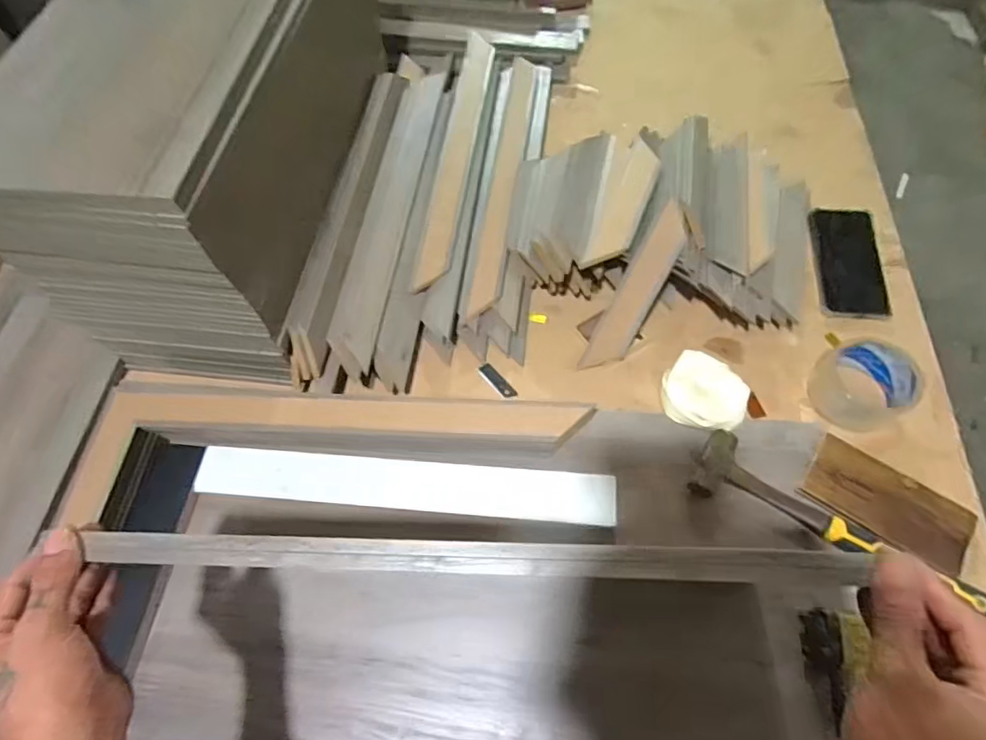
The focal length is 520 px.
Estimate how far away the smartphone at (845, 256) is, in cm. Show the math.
Opposite edges: (838, 209), (858, 317)
True span across the line of sight ≈ 14.0 cm
Span in the image = √((858 - 838)² + (317 - 209)²) = 110 px
Distance = focal length × true span / span in the image = 520 × 14.0 / 110 = 66.2 cm
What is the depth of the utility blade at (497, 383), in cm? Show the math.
Opposite edges: (480, 365), (514, 398)
True span across the line of sight ≈ 5.8 cm
Span in the image = √((514 - 480)² + (398 - 365)²) = 47 px
Distance = focal length × true span / span in the image = 520 × 5.8 / 47 = 64.2 cm
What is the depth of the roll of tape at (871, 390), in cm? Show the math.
Opposite edges: (807, 384), (922, 384)
True span across the line of sight ≈ 12.9 cm
Span in the image = 922 - 807 = 115 px
Distance = focal length × true span / span in the image = 520 × 12.9 / 115 = 58.3 cm
